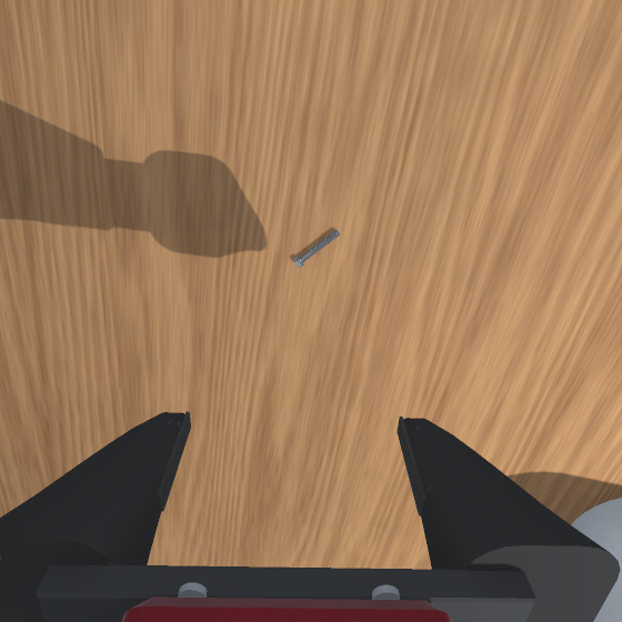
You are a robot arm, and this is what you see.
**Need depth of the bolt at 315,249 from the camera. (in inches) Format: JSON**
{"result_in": 8.2}

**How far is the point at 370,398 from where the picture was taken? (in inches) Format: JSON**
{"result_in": 9.7}

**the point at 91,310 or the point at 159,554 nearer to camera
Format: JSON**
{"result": "point at 91,310"}

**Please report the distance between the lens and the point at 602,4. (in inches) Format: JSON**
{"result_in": 6.1}

